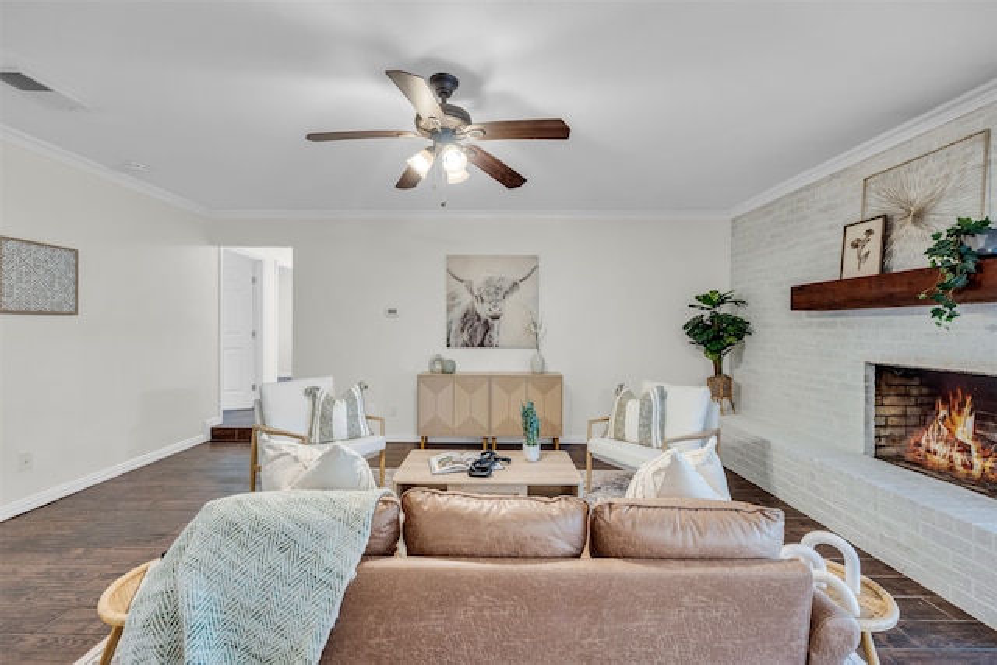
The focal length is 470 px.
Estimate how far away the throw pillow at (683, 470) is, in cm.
176.5
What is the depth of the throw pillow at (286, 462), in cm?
187.5
